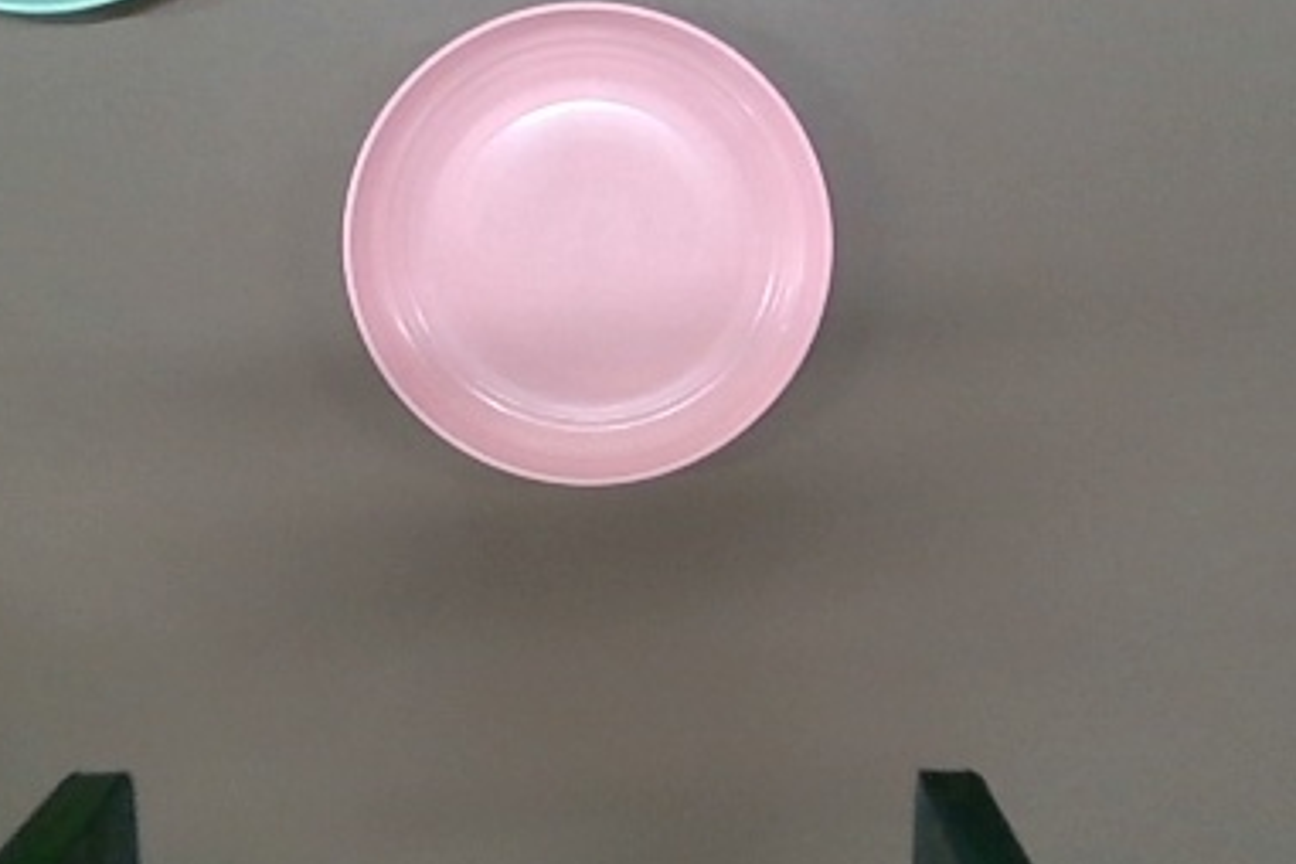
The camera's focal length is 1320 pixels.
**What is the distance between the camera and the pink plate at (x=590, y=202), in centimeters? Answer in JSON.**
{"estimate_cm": 55.5}

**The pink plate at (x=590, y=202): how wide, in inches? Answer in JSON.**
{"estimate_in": 7.8}

